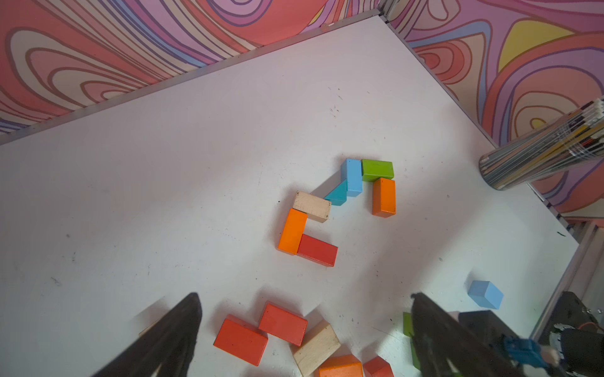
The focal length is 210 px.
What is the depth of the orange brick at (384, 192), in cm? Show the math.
Actual size ≈ 6.4 cm
Opposite edges: (384, 178), (384, 217)
Size in pixels = 217 - 178 = 39 px
Distance from the camera = focal length · actual size / size in pixels = 210 · 6.4 / 39 = 34.5 cm
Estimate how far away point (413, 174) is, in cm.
42.7
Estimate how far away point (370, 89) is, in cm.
48.4
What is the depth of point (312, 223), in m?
0.352
